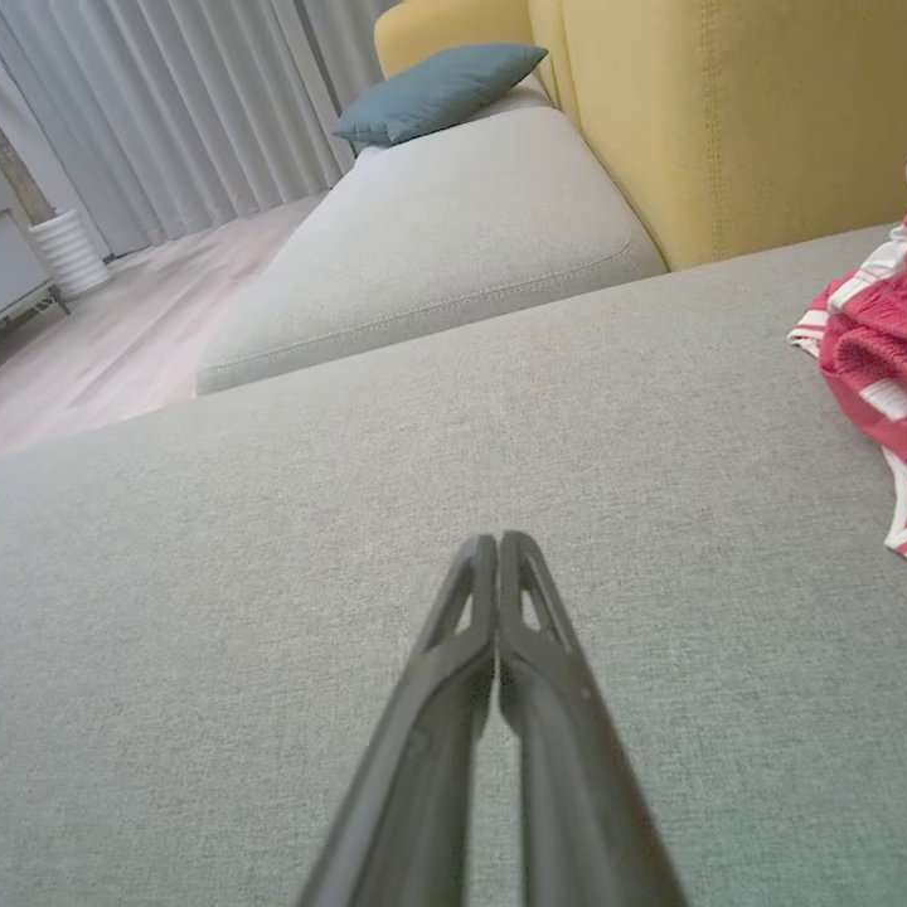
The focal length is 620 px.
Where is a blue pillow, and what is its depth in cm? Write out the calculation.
Position in the image: (431, 96)
Edges: (348, 139), (529, 45)
Apparent size = sqrt((529 - 348)^2 + (139 - 45)^2) = 204 px
Actual size: about 52.3 cm
Depth = focal length * actual size / apparent size = 620 * 52.3 / 204 = 159.0 cm
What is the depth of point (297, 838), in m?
0.203
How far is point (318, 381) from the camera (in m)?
0.464
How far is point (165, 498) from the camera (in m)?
0.379
